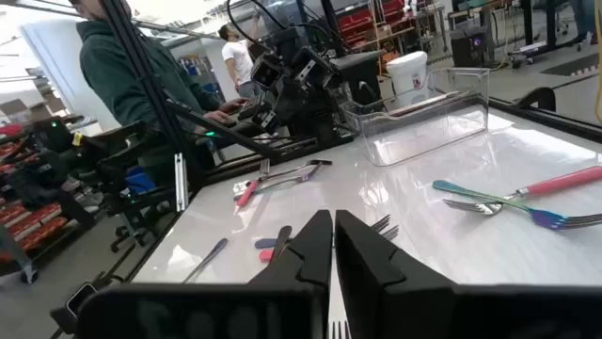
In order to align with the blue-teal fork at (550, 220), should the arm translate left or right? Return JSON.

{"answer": "right"}

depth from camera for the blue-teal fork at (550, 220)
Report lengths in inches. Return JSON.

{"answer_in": 12.7}

